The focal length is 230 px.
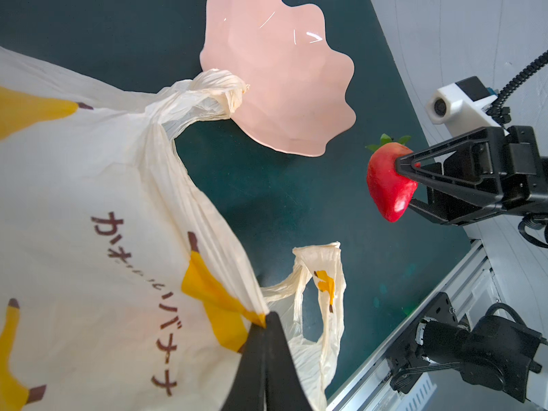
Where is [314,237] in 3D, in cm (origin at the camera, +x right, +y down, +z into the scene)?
(6.2, 4.8, 36.9)

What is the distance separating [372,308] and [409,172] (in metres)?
0.262

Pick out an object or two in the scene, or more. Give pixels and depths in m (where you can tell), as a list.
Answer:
- plastic bag [63,213]
- pale pink scalloped dish [281,81]: 0.374 m
- red strawberry [383,188]: 0.241 m

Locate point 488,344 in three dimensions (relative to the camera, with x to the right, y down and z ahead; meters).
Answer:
(0.303, 0.183, 0.341)

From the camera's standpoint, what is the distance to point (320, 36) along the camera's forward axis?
0.372 metres

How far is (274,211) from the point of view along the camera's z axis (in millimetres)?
344

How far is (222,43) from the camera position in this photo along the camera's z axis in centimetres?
30.5

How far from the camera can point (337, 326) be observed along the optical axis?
188 millimetres

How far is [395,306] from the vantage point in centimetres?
42.7

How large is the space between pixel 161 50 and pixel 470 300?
741 millimetres

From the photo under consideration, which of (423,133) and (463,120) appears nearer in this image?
(463,120)

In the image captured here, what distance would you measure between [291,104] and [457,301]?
0.518 meters

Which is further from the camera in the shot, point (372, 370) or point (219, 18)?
point (372, 370)

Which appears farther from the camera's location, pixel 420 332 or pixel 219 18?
pixel 420 332

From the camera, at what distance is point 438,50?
0.530 metres

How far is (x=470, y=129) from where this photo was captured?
259 millimetres

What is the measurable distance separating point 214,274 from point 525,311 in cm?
80.6

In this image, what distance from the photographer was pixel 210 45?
0.285 metres
